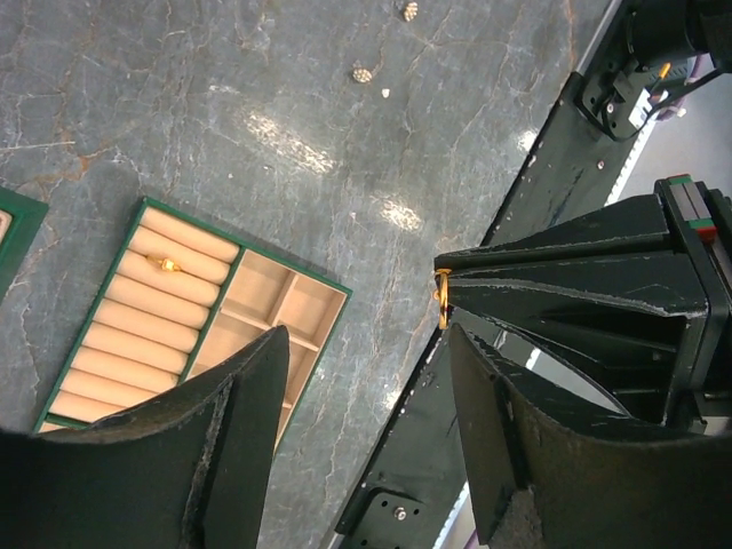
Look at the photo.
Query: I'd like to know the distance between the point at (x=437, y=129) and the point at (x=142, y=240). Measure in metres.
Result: About 0.242 metres, straight-line.
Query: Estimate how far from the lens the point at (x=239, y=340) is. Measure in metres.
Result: It's about 0.327 metres away.
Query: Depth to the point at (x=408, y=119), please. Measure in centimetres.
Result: Around 36.1 centimetres.
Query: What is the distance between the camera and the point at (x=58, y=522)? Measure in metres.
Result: 0.045 metres, roughly.
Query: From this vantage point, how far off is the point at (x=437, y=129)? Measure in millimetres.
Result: Depth: 374 millimetres.
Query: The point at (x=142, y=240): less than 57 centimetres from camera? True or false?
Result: True
